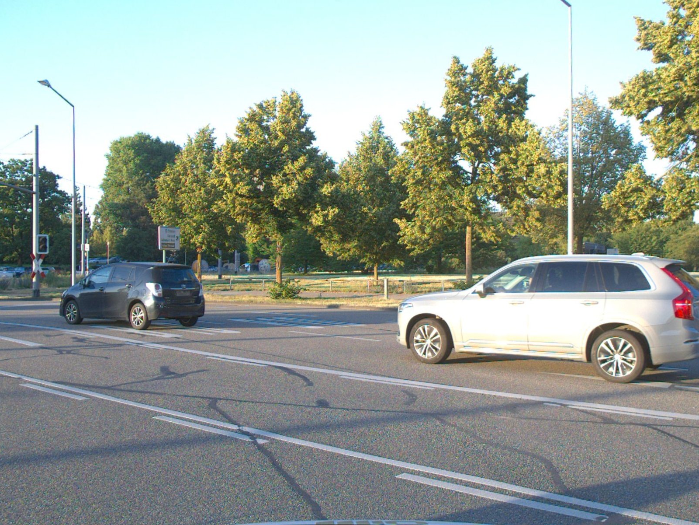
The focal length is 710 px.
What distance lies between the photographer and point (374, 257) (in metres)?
39.2

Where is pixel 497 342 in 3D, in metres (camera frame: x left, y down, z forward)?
(-2.30, 1.18, 11.02)

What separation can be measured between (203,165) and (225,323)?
1006 inches

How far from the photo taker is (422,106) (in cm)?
2523

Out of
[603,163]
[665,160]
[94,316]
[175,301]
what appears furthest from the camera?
[603,163]

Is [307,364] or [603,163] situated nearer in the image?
[307,364]

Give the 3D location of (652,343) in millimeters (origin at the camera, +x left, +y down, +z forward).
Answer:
(-4161, 1061, 9779)

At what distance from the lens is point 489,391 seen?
9.03m

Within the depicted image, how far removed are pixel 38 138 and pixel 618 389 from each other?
34.8m

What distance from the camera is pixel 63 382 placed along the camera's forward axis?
9214 millimetres

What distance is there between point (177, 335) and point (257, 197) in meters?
17.0

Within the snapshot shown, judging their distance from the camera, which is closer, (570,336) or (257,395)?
(257,395)

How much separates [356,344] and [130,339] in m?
4.81

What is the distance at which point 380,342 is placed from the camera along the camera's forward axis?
590 inches

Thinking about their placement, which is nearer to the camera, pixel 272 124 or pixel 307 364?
pixel 307 364

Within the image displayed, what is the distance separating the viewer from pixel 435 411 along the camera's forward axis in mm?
7798

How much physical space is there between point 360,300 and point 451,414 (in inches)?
962

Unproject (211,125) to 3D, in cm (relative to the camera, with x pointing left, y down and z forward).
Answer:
(901, -852, 4575)

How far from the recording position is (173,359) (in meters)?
11.6

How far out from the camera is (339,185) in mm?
39276

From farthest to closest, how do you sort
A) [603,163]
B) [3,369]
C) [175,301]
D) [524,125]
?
1. [603,163]
2. [524,125]
3. [175,301]
4. [3,369]

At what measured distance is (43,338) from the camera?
15.0 metres

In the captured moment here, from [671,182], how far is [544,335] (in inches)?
500
